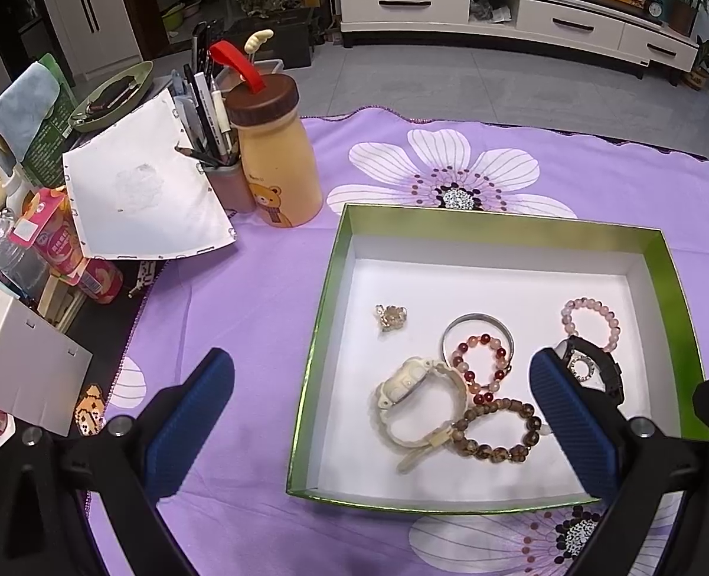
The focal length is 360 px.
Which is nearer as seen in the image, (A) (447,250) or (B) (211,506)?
(B) (211,506)

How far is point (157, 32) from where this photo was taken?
70.48 inches

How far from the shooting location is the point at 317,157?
0.406 metres

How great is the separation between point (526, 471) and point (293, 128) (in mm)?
328

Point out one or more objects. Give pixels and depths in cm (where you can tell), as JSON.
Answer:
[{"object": "red bead bracelet", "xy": [478, 363]}, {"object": "pink bead bracelet", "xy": [590, 324]}, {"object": "gold charm", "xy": [391, 316], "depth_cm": 28.3}, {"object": "yellow bear bottle", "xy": [274, 156], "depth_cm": 28.8}, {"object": "cream watch", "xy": [416, 392]}, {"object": "pen cup", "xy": [222, 173], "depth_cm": 32.1}]

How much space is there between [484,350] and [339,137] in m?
0.300

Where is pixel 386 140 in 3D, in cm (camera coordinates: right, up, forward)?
(3.7, 17.9, 41.3)

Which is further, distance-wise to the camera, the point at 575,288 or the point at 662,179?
the point at 662,179

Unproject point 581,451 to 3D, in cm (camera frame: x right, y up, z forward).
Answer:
(5.5, -4.3, 7.1)

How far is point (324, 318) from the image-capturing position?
0.767 feet

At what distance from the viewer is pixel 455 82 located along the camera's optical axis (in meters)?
1.272

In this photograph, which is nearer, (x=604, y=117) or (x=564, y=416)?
(x=564, y=416)

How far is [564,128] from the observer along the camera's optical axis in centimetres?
109.9

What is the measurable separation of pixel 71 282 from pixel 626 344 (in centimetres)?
51.4

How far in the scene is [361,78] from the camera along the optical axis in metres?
1.326

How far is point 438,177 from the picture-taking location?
1.232 ft

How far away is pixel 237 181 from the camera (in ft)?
1.081

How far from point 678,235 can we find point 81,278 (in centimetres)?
66.3
